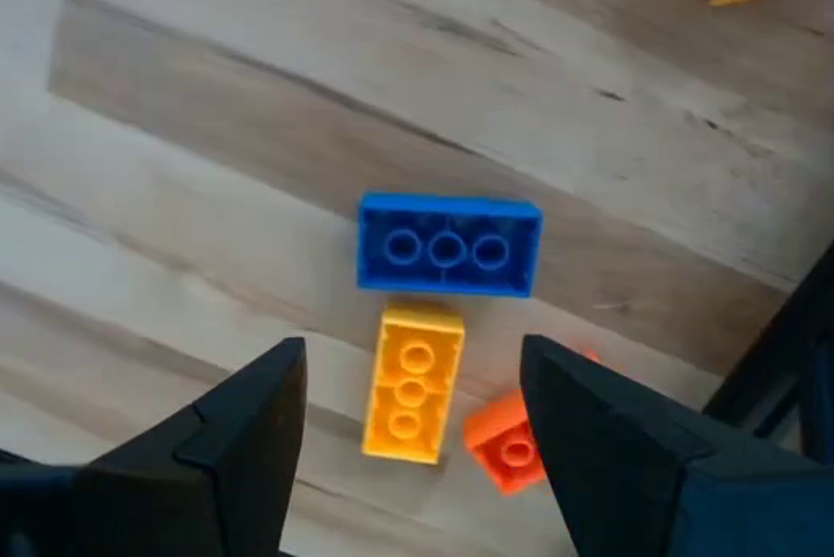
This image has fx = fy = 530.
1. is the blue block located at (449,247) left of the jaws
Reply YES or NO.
NO
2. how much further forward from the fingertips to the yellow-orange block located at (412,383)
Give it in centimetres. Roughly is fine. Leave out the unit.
9
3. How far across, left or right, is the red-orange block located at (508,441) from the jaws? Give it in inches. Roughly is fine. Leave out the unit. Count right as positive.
+2
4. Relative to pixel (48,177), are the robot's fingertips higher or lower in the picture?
lower
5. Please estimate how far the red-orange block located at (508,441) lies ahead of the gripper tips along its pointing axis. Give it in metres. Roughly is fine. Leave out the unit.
0.08
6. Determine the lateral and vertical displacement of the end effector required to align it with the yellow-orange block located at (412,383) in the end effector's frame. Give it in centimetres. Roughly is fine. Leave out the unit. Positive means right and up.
[+1, -6]
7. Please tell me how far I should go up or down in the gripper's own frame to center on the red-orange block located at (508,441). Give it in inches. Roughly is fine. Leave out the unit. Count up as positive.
-4
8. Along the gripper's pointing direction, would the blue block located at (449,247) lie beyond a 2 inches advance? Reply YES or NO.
YES
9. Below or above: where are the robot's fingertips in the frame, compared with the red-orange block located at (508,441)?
above
